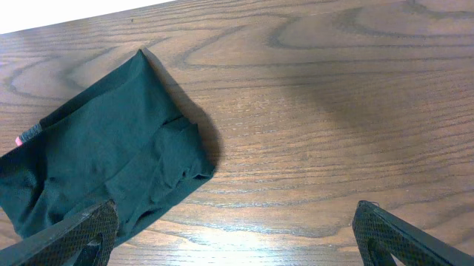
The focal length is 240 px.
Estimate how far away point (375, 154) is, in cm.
26.3
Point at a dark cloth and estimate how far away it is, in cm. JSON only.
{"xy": [112, 148], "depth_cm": 31.9}
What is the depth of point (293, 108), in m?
0.29
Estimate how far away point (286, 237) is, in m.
0.27
